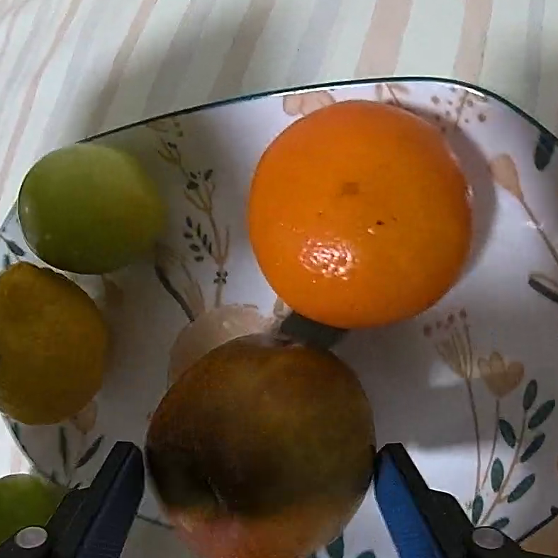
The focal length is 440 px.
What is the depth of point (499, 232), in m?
0.119
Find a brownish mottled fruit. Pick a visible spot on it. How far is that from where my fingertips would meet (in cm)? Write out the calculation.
Where the fingertips would meet: pixel (260, 459), depth ~ 12.9 cm
Brownish mottled fruit: pixel (261, 452), depth ~ 8.8 cm
Forward = object depth - fingertip depth = 8.8 - 12.9 = -4.1 cm
Right of the fingertips ~ 0.0 cm
Down from the fingertips ~ -1.3 cm
Total distance = sqrt(forward**2 + right**2 + down**2) = sqrt((-4.1)**2 + 0.0**2 + (-1.3)**2) = 4.3 cm
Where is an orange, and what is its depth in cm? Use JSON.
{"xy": [360, 215], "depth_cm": 9.3}
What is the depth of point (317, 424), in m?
0.092
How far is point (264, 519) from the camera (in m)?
0.089
